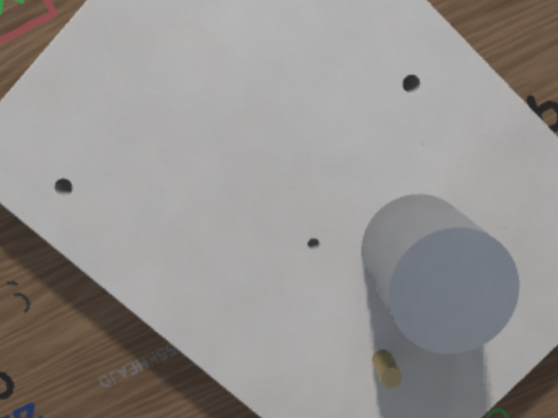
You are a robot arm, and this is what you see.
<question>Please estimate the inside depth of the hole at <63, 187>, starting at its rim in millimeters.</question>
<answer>10 mm</answer>
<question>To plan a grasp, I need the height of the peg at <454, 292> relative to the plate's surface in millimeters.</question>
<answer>51 mm</answer>
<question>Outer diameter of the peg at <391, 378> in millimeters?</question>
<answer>8 mm</answer>
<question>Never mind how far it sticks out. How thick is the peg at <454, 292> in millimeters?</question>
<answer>41 mm</answer>
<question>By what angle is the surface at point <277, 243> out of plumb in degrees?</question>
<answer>90 deg</answer>
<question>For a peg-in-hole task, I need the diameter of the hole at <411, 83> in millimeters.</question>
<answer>6 mm</answer>
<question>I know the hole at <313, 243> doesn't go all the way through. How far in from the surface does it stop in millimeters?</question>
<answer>7 mm</answer>
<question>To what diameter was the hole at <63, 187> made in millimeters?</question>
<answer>6 mm</answer>
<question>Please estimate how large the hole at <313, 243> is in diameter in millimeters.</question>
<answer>4 mm</answer>
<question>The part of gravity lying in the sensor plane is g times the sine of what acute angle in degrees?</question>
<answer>13 deg</answer>
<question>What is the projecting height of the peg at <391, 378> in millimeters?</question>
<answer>17 mm</answer>
